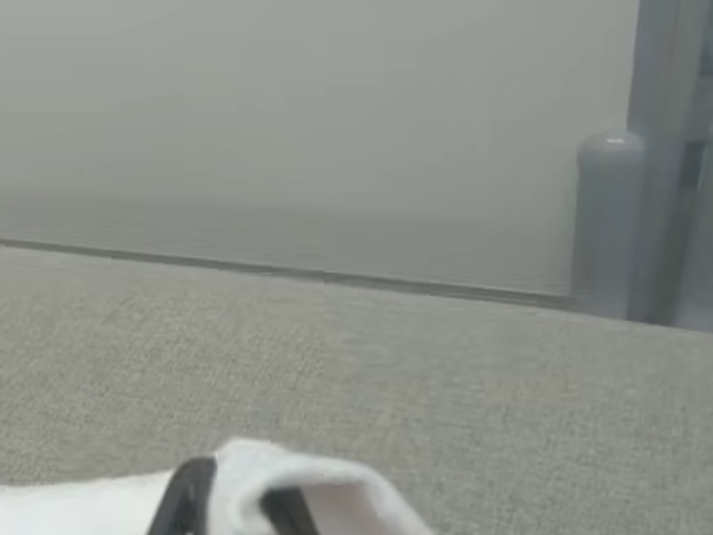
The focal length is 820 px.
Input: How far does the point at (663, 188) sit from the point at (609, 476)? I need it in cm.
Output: Just about 34.7cm.
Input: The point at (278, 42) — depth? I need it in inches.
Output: 21.9in, roughly.
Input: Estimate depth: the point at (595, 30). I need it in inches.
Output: The depth is 19.6in.
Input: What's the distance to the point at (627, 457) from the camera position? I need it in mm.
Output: Approximately 275mm.
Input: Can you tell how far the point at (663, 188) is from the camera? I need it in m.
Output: Roughly 0.575m.
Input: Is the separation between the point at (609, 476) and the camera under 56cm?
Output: yep
